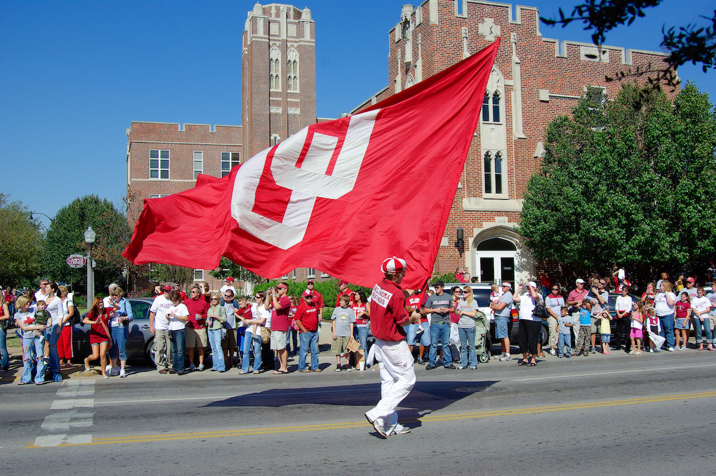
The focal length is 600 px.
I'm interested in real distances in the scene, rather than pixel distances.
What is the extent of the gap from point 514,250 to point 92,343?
17103 millimetres

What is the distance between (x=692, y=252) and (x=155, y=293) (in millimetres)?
16701

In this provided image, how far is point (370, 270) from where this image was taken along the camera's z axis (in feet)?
24.5

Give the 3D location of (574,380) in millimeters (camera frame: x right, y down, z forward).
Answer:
(4003, 2634, 11055)

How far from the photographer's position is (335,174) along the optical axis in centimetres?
812

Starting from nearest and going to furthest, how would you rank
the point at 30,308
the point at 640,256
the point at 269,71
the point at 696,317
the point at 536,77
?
the point at 30,308 < the point at 696,317 < the point at 640,256 < the point at 536,77 < the point at 269,71

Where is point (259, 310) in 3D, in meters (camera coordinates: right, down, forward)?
(-2.23, 1.64, 13.49)

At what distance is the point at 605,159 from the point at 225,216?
621 inches

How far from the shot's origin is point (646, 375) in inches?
455

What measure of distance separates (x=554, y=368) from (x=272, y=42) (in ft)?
138

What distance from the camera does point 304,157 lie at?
8.21 meters

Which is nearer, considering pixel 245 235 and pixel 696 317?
pixel 245 235

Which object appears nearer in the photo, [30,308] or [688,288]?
[30,308]

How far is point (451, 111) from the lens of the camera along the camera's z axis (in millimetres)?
8352

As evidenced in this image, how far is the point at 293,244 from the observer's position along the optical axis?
7758 millimetres

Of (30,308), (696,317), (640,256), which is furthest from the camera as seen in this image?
(640,256)

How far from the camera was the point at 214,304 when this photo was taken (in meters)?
13.4

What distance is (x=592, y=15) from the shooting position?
427 centimetres

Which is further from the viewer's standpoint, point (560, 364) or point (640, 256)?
point (640, 256)

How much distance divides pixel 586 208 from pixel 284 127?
3264 centimetres

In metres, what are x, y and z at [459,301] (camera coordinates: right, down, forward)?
(2.26, 1.42, 13.36)

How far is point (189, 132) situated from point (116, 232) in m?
15.7

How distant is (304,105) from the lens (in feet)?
161
